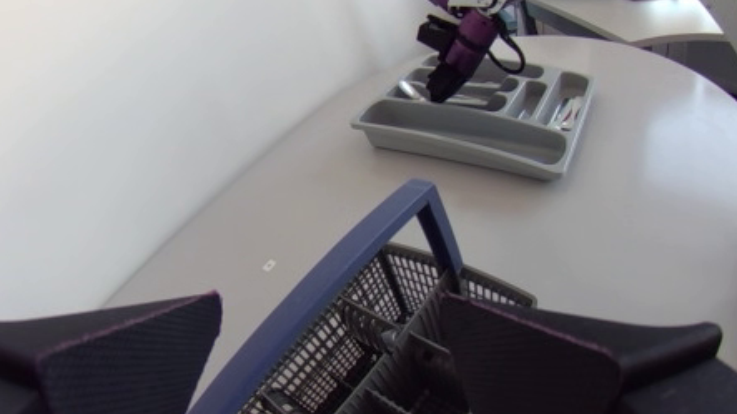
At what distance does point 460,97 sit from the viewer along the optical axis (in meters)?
0.670

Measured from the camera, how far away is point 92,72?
0.479 meters

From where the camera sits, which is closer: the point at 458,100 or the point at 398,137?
the point at 398,137

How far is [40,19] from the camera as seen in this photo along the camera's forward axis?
37.5 centimetres

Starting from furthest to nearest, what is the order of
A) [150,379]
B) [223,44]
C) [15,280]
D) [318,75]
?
[318,75] > [223,44] > [15,280] > [150,379]

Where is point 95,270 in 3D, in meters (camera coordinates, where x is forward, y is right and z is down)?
(0.556, -0.498, 0.120)

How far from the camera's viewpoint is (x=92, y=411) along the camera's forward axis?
43 millimetres

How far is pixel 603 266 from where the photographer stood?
1.148 ft

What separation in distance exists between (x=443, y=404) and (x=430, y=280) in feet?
0.383

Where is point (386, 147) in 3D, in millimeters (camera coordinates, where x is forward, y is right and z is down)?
(632, 32, -101)

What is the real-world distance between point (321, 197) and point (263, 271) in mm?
157

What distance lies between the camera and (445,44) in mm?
511

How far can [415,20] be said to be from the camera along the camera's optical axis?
108.6cm

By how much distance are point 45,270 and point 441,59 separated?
0.758m

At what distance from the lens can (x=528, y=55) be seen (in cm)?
74.9

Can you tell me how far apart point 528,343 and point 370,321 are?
0.229m

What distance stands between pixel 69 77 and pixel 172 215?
1.095ft

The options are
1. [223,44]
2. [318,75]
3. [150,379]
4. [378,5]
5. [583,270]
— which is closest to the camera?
[150,379]

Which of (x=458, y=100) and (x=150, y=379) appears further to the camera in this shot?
(x=458, y=100)

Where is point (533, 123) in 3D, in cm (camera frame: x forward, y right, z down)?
(50.2, 24.1, -11.9)

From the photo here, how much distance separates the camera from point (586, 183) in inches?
17.32

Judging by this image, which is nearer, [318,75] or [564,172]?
[564,172]

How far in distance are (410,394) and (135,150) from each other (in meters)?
0.596
